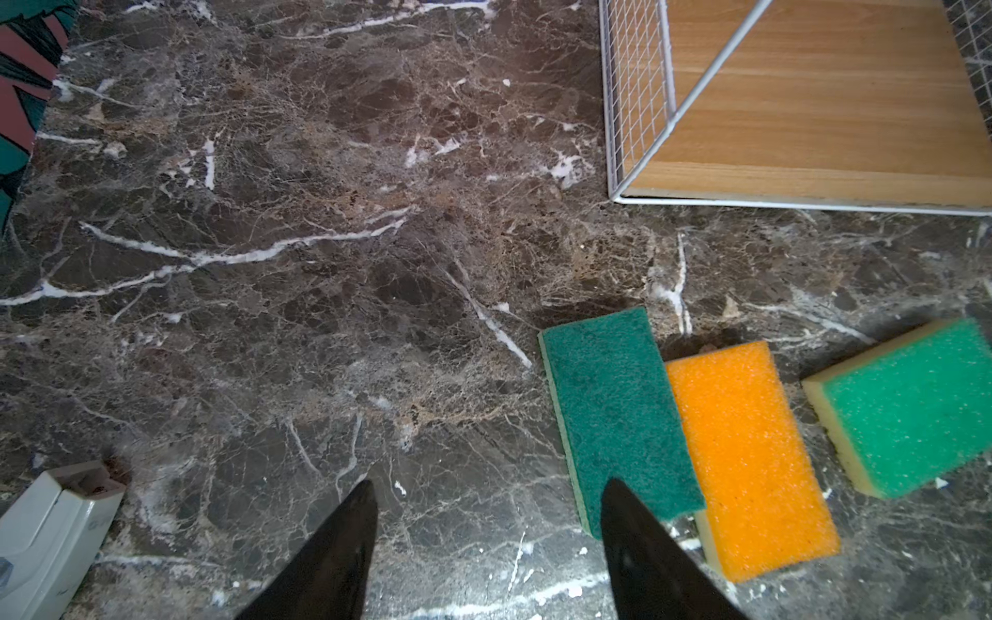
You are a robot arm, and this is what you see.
Let me know if the table orange sponge at (748, 461) or the table green sponge at (618, 414) is nearer to the fingertips.
Answer: table green sponge
